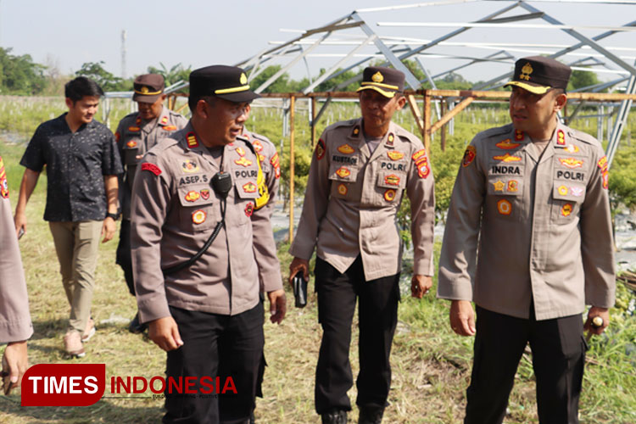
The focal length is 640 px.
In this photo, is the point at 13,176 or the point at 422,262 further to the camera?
the point at 13,176

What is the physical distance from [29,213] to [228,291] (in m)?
9.54

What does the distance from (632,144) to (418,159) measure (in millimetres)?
20981

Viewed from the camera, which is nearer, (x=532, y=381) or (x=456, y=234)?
(x=456, y=234)

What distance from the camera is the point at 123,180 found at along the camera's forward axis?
499cm

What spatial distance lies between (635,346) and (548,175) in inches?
89.0

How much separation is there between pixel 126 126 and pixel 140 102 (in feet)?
0.88

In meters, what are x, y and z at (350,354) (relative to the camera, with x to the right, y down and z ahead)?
(0.23, 1.00, 4.49)

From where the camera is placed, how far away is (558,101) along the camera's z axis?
255cm

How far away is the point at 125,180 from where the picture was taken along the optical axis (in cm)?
498

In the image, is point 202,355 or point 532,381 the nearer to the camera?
point 202,355

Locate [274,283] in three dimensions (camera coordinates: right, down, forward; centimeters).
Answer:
(-19, 32, 285)

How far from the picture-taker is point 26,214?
10742 millimetres

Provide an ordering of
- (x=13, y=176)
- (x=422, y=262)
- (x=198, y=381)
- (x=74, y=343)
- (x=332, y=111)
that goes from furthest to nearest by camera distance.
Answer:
(x=332, y=111), (x=13, y=176), (x=74, y=343), (x=422, y=262), (x=198, y=381)

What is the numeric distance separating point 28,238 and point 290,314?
507cm

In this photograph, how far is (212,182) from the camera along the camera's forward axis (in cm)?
252

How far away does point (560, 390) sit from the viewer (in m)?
2.54

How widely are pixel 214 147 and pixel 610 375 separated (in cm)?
282

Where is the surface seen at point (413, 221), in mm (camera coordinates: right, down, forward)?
(514, 52, 3441)

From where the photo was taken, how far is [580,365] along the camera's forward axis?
8.41ft

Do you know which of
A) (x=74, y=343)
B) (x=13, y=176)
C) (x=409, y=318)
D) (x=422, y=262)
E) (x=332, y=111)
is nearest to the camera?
(x=422, y=262)

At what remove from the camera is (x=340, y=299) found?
132 inches

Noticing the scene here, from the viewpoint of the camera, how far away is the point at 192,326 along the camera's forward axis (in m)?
2.49
